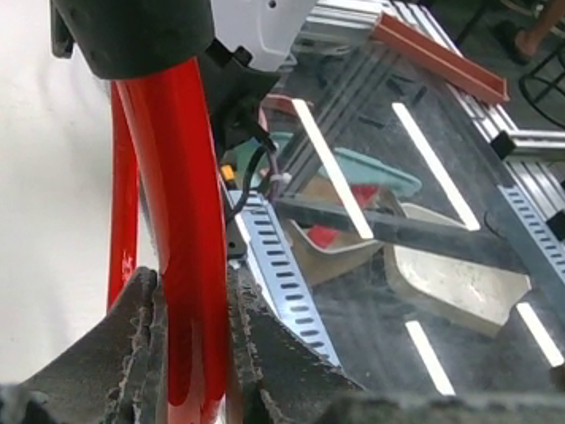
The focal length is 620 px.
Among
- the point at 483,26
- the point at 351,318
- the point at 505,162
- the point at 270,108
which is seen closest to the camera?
the point at 351,318

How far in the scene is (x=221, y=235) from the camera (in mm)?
111

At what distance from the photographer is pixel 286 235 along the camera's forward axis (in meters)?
0.561

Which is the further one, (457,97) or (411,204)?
(457,97)

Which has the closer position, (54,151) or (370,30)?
(54,151)

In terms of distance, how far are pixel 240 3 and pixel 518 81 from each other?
291.2cm

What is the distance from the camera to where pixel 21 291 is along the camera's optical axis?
0.408 m

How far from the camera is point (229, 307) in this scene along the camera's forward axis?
0.121 meters

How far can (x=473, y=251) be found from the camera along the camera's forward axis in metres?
0.678

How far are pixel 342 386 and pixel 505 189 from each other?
29.48 inches

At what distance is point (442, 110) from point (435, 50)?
0.107m

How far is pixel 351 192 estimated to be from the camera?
2.111 feet

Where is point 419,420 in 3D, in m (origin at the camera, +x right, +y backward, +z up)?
(0.007, -0.034, -0.011)

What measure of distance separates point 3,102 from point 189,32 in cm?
47.5

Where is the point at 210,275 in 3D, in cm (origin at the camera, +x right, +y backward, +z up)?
(-1.3, -11.1, -1.1)

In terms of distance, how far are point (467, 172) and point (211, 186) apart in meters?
0.702

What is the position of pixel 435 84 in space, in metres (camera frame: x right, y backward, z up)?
(0.204, -0.869, 0.171)

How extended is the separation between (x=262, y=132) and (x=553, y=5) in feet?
10.496

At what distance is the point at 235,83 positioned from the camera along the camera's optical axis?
43.0cm

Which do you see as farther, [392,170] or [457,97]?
[457,97]

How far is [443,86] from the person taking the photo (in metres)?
0.875

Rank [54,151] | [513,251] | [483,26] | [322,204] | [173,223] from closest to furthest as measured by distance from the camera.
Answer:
[173,223]
[54,151]
[322,204]
[513,251]
[483,26]

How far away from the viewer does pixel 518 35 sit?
10.895ft
